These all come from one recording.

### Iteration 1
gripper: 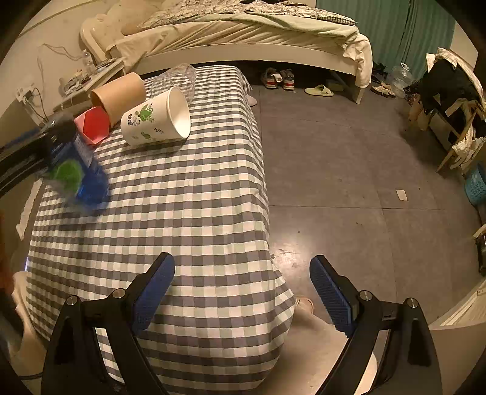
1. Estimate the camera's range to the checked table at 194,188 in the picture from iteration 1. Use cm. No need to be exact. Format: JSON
{"result_cm": 20}

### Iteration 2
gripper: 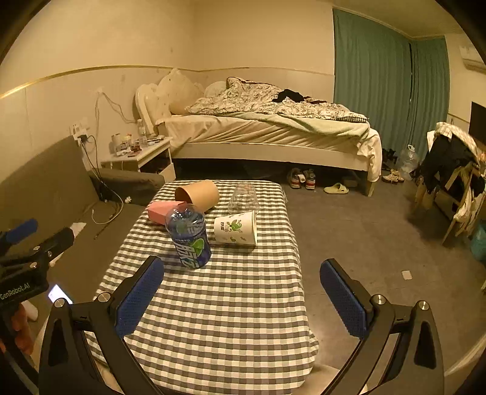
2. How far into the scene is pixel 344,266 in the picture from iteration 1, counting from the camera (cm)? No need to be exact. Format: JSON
{"result_cm": 64}
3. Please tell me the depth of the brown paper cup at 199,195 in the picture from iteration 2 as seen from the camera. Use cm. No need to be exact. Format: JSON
{"result_cm": 43}
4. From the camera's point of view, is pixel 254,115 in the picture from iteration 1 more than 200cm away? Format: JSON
{"result": false}
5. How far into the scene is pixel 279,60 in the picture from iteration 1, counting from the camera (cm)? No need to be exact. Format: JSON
{"result_cm": 99}
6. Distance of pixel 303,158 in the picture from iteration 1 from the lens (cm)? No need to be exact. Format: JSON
{"result_cm": 89}
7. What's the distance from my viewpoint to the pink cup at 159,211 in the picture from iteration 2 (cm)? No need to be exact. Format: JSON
{"result_cm": 41}
